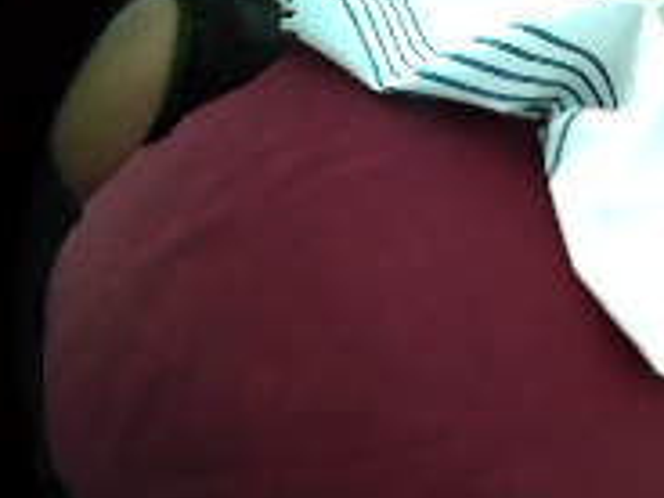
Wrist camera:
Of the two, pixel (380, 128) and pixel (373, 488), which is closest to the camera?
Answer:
pixel (373, 488)
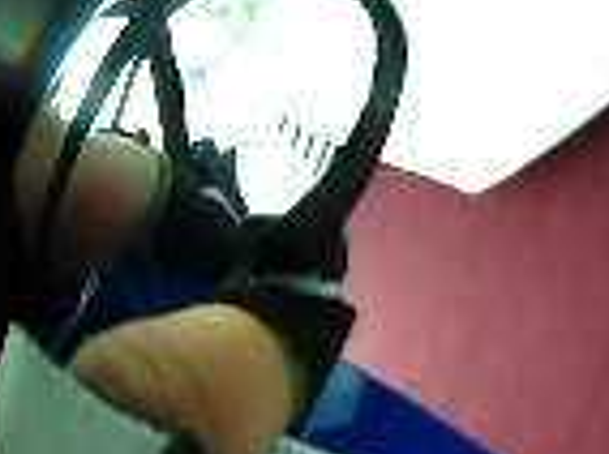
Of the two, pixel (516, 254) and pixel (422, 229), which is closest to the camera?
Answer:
pixel (516, 254)
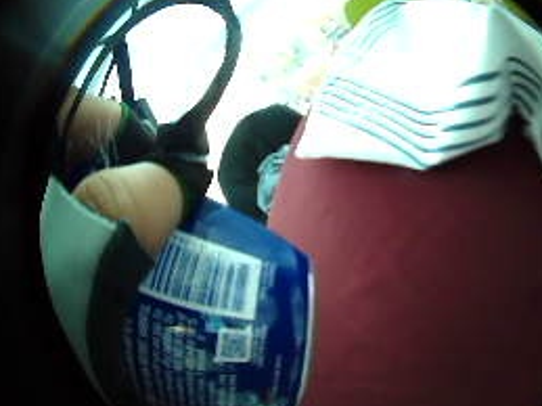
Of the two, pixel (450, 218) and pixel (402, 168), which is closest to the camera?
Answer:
pixel (450, 218)
